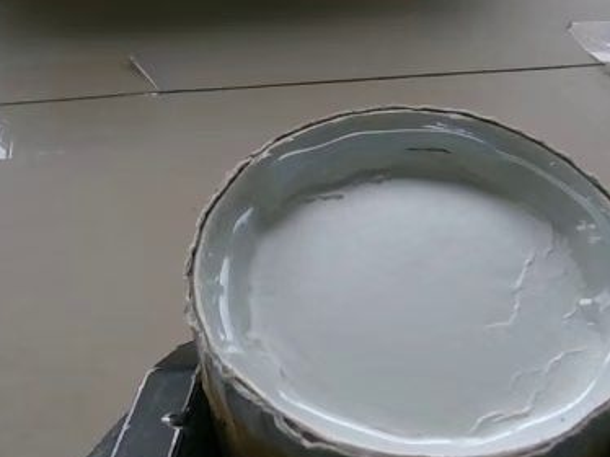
The spot at pixel x=503, y=320 appears at a camera distance of 70 mm.
The spot at pixel x=499, y=239 sits 78 mm from the camera.
Between the spot at pixel x=571, y=106 and the spot at pixel x=566, y=322, the one closer to the camera is the spot at pixel x=566, y=322.
From the look of it, the spot at pixel x=289, y=154 is 82 mm from the camera.
The spot at pixel x=498, y=216 appears at a camera distance of 80 mm.
The straight-line distance between the spot at pixel x=462, y=198 and the spot at pixel x=499, y=239 is 8 mm.
